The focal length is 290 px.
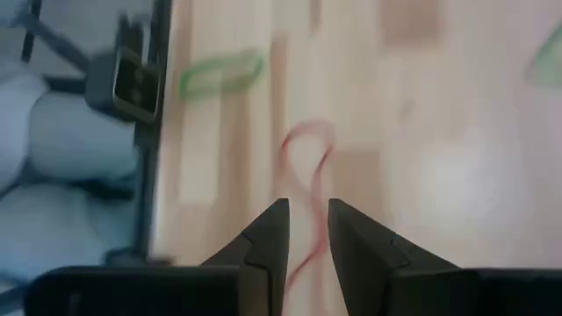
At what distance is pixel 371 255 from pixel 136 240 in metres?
0.217

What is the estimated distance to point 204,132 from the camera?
23.7cm

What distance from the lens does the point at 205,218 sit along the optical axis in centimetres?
22.3

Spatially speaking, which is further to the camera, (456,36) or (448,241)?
(456,36)

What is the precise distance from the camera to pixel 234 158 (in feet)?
0.743

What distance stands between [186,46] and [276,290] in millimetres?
247

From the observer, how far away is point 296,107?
0.735ft

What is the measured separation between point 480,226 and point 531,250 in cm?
3.0

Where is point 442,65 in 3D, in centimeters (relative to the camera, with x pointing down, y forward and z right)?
(-6.9, 20.7, 11.6)

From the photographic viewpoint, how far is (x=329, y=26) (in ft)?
0.761

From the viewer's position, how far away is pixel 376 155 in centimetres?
20.5

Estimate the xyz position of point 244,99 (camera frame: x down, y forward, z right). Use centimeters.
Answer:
(-5.0, 23.5, -3.1)

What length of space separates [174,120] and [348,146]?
14.7cm

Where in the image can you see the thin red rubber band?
(309, 171)

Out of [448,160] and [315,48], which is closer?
[448,160]

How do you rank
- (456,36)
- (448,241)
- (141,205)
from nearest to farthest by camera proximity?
1. (448,241)
2. (456,36)
3. (141,205)

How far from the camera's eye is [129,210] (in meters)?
0.238

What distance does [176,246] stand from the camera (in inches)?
8.78
